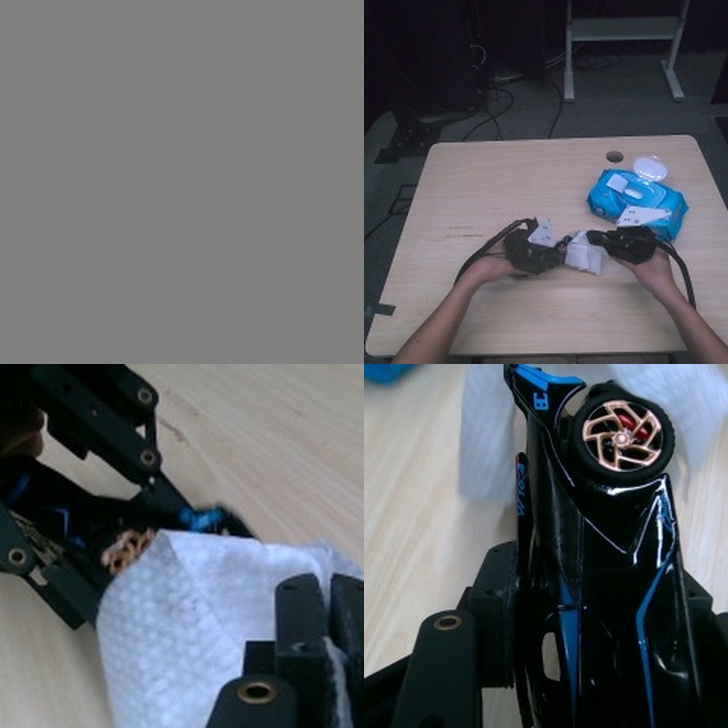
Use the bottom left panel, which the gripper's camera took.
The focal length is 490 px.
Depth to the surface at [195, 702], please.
10.4 centimetres.
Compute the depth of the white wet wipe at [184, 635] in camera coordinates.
11.2 centimetres.
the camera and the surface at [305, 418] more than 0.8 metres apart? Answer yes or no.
No.
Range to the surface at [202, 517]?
17.8 centimetres.
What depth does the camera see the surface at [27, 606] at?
25.2 centimetres.
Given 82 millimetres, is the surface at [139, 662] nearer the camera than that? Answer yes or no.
No.
